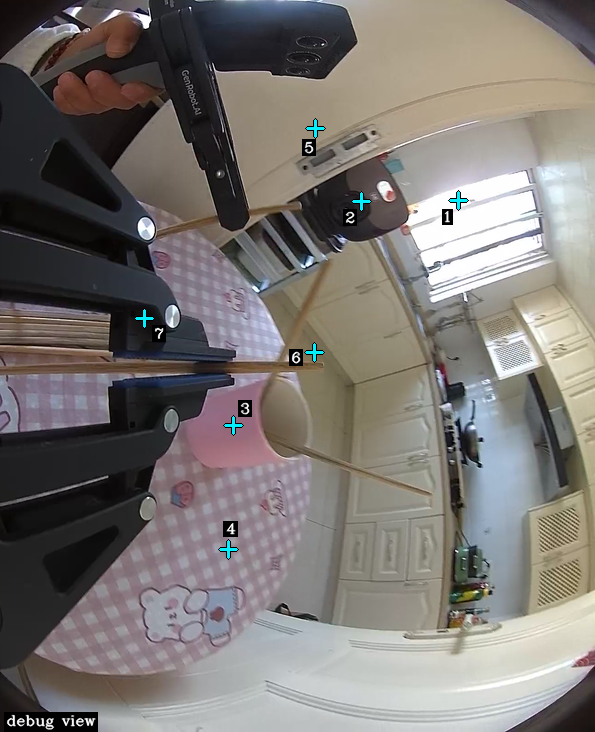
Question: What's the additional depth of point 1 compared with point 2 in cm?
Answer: 91 centimeters.

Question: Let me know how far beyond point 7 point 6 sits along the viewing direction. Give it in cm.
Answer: 206 centimeters.

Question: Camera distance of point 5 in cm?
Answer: 31 centimeters.

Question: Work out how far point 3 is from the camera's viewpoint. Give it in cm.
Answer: 24 centimeters.

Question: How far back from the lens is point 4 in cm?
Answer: 27 centimeters.

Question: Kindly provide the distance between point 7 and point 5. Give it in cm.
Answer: 42 centimeters.

